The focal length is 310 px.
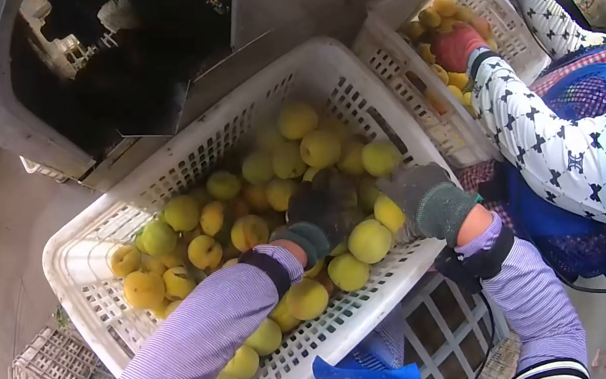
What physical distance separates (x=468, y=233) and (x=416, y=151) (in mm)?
188

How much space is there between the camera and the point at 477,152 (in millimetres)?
482

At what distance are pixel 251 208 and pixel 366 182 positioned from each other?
8.28 inches

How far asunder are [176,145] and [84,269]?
23.6cm

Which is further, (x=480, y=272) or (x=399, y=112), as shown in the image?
(x=399, y=112)

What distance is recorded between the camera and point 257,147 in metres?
0.53

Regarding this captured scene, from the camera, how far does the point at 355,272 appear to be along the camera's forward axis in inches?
17.42

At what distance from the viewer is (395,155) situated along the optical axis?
454 millimetres

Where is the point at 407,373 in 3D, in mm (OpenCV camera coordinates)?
(140, 226, 320)

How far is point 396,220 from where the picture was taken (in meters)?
0.44

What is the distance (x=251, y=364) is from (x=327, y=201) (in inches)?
10.35

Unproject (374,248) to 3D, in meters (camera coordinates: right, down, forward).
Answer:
(0.100, 0.081, 0.412)

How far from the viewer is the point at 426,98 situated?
507 millimetres

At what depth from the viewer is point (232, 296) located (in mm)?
277

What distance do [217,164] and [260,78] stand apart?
20.4cm

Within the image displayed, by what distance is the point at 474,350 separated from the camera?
1.35 meters

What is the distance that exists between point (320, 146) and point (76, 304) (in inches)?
16.32

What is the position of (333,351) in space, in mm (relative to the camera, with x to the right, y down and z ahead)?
(42, 197, 338)

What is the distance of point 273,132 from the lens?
1.705 ft
